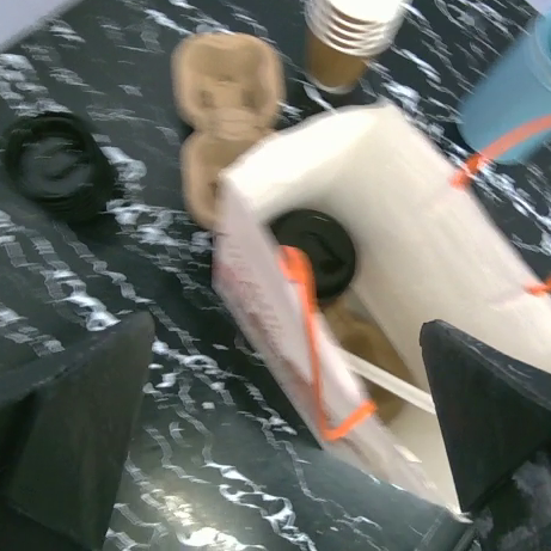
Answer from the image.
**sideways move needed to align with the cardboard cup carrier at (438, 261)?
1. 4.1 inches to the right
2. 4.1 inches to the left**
1

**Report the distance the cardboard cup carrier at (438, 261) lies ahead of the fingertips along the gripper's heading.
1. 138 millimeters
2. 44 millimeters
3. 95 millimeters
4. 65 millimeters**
1

